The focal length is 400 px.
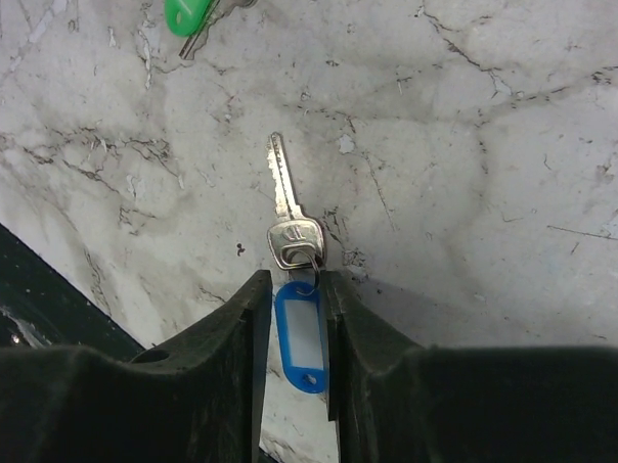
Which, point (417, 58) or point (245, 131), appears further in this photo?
point (245, 131)

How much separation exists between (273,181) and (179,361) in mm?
96

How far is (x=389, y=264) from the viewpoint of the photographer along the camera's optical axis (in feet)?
0.458

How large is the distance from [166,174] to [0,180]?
0.159m

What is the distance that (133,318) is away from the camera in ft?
0.734

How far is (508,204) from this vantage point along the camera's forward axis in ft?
0.382

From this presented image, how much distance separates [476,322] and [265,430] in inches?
4.62

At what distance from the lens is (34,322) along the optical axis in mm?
285

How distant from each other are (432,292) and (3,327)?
1.058ft

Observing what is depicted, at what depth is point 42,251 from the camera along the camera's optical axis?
0.846 feet

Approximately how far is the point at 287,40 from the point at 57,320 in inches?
9.48

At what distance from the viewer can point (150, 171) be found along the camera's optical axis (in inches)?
7.45

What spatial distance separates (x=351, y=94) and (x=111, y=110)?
0.127m

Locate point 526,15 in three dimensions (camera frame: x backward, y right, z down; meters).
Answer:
(-0.104, 0.057, -0.057)

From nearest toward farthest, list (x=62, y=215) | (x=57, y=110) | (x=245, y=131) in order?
1. (x=245, y=131)
2. (x=57, y=110)
3. (x=62, y=215)

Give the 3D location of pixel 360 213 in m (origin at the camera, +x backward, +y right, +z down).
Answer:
(-0.140, 0.018, -0.006)

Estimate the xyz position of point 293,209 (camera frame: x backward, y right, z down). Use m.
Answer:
(-0.153, -0.006, -0.009)

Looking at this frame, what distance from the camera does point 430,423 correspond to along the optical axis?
0.101ft

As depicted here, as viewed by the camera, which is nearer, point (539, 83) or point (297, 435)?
point (539, 83)

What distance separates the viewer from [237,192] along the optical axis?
0.166m

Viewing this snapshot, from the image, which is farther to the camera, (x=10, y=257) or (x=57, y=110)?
(x=10, y=257)

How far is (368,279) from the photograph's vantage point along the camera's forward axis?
0.145 metres

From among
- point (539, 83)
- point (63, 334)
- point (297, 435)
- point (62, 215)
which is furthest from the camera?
point (63, 334)
